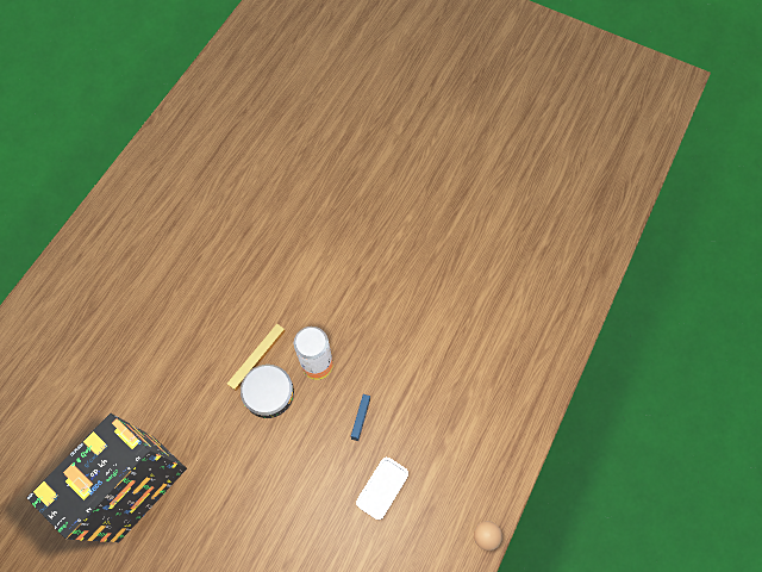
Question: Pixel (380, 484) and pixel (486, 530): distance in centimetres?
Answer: 18 cm

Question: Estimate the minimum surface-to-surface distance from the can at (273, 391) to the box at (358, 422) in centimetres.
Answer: 11 cm

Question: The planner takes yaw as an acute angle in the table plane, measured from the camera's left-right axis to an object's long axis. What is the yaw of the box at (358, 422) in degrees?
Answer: 74 deg

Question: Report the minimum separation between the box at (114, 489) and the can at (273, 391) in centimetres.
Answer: 13 cm

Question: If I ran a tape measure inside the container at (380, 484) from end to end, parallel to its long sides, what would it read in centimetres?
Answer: 8 cm

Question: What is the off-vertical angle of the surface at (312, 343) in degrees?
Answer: 90 deg

